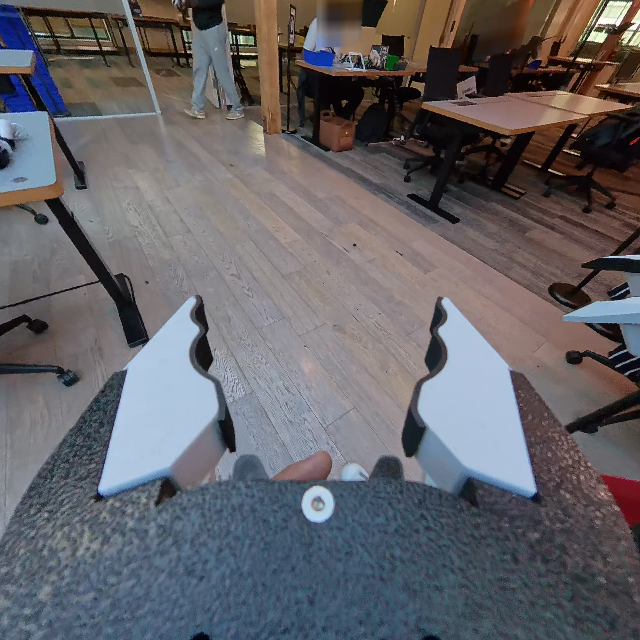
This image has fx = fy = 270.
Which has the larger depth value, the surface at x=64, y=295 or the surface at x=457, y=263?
surface at x=457, y=263
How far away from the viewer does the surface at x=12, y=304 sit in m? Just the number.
1.38
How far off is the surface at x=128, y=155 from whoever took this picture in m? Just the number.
2.74
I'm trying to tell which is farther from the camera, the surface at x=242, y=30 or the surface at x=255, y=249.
surface at x=242, y=30
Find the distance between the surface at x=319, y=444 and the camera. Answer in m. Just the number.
1.06
